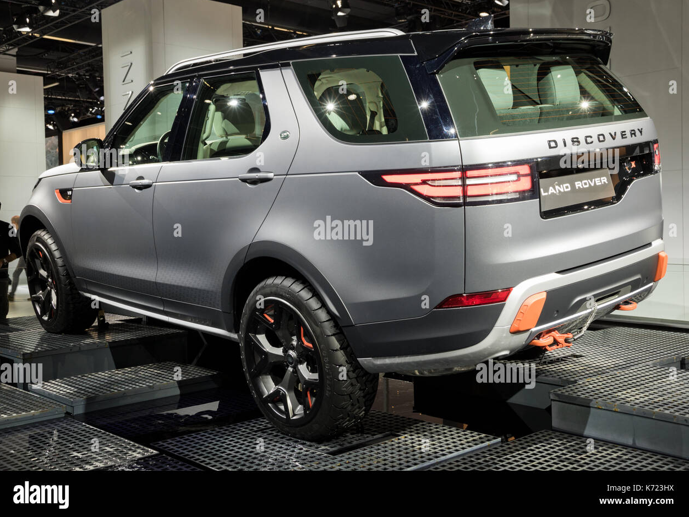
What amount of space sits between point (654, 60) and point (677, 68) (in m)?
0.28

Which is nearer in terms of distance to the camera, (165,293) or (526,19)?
(165,293)

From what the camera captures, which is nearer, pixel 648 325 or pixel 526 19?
pixel 648 325

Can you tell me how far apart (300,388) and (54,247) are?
97.7 inches

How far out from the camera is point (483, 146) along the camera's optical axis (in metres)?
2.61

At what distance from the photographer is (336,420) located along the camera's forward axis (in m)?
3.01

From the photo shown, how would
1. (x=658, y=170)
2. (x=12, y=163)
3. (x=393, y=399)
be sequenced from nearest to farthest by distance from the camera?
1. (x=658, y=170)
2. (x=393, y=399)
3. (x=12, y=163)

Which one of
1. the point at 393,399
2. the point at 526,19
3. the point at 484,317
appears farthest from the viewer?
the point at 526,19

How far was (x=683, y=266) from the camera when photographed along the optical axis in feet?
15.7

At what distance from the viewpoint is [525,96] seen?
2.92 metres

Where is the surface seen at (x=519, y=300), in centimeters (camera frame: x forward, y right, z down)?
(265, 64, 16)

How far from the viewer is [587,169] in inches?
114

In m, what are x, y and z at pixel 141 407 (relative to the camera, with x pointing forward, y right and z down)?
(4.15, -1.16, 0.86)

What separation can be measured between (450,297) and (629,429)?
116 centimetres

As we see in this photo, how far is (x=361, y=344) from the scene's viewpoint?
2.89 meters

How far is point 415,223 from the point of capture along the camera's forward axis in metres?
2.67

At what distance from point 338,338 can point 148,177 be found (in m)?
1.59

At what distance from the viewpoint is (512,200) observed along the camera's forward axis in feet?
8.63

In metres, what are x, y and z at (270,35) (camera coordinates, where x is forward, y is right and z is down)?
(17.67, -1.81, -5.45)

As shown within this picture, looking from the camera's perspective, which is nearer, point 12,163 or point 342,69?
point 342,69

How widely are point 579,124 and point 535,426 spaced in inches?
69.1

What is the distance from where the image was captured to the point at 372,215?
2.77 meters

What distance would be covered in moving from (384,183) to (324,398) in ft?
3.04
